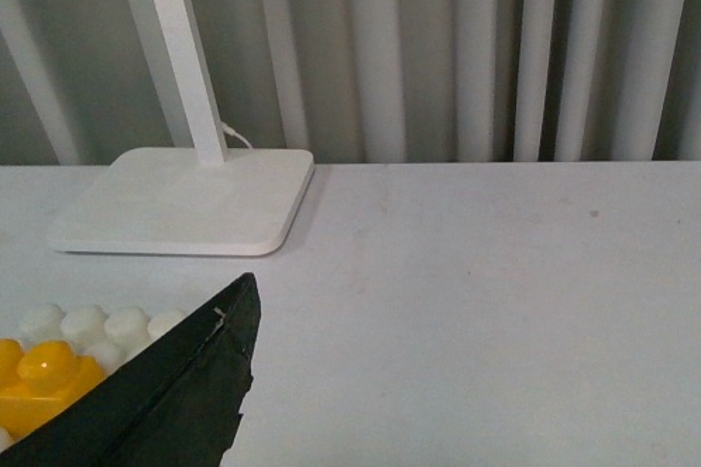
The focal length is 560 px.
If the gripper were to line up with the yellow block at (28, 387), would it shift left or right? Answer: It's left for the yellow block at (28, 387).
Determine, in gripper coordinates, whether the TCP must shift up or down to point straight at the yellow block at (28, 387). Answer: The gripper should go down.
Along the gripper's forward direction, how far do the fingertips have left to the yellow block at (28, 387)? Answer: That'd be 12.5 cm.
